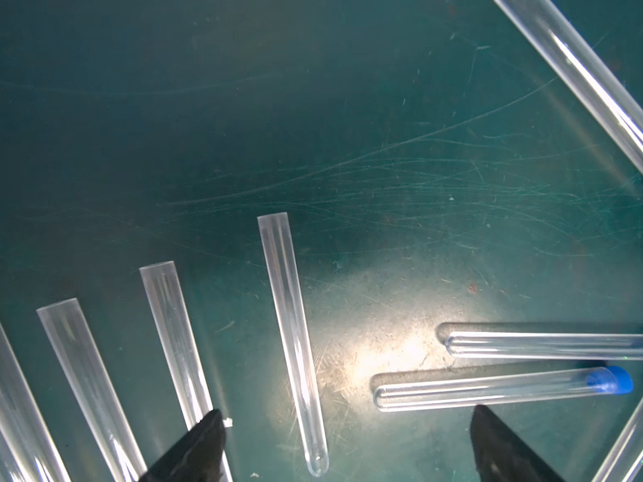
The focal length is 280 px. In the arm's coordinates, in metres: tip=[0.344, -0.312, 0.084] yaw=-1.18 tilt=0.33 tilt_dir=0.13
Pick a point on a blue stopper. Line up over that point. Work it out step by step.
Blue stopper: at (611, 377)
Going straight down, the gripper lands at: (337, 319)
Gap right in the picture ≈ 0.179 m
Gap up in the picture ≈ -0.043 m
Picture right, in the arm's axes = (cos(yaw), sin(yaw)) = (cos(-1.18), sin(-1.18)) = (0.381, -0.925)
Picture up, in the arm's axes = (-sin(yaw), cos(yaw)) = (0.925, 0.381)
Move = gap right × picture right + gap up × picture up = 0.179 × (0.381, -0.925) + (-0.043) × (0.925, 0.381) = (0.028, -0.182) m
Goal = tip + move = (0.344, -0.312) + (0.028, -0.182) = (0.372, -0.494) m
Length of the move = √(0.028² + (-0.182)²) = 0.184 m
Lined up to begin with (within 0.02 m)? 0.184 ≥ 0.02, so no
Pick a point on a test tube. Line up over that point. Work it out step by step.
Test tube: at (523, 3)
Going straight down, the gripper lands at: (337, 319)
Gap right in the picture ≈ 0.095 m
Gap up in the picture ≈ 0.158 m
Picture right, in the arm's axes = (cos(yaw), sin(yaw)) = (cos(-1.18), sin(-1.18)) = (0.381, -0.925)
Picture up, in the arm's axes = (-sin(yaw), cos(yaw)) = (0.925, 0.381)
Move = gap right × picture right + gap up × picture up = 0.095 × (0.381, -0.925) + 0.158 × (0.925, 0.381) = (0.182, -0.028) m
Goal = tip + move = (0.344, -0.312) + (0.182, -0.028) = (0.526, -0.340) m
Length of the move = √(0.182² + (-0.028)²) = 0.184 m
Lined up to begin with (within 0.02 m)? 0.184 ≥ 0.02, so no
